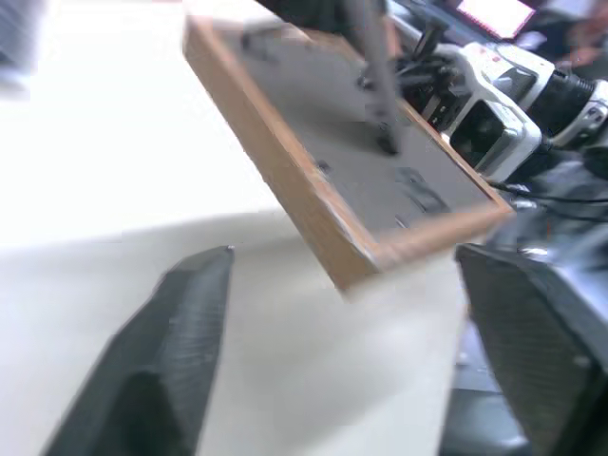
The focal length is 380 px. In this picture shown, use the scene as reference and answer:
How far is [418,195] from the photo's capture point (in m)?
0.177

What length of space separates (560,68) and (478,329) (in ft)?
1.021

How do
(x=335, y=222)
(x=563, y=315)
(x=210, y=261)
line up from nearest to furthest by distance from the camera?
(x=563, y=315)
(x=210, y=261)
(x=335, y=222)

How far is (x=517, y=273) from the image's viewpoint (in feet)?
0.246

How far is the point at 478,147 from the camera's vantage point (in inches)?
9.15

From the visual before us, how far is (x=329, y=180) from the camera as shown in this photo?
0.487ft

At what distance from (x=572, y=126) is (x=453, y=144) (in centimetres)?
13.7

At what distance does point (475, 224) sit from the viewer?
0.184 m

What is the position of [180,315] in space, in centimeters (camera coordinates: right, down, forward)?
(-2.2, 1.5, 6.5)

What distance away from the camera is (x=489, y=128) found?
0.225m

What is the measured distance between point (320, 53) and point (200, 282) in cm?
19.4

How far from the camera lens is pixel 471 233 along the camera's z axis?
0.598ft

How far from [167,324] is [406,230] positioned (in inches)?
4.39

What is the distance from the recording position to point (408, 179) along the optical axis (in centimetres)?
18.3

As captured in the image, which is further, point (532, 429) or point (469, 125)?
point (469, 125)

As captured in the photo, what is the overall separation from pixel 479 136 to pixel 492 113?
0.58 inches

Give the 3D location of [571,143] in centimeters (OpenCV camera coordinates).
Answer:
(22.0, -7.1, 30.5)

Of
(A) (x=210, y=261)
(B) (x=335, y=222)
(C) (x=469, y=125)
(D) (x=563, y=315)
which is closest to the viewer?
(D) (x=563, y=315)

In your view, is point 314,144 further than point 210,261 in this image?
Yes

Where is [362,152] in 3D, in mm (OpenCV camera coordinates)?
(28, -37, 177)

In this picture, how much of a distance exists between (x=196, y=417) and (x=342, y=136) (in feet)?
0.455

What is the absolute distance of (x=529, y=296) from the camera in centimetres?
7.0
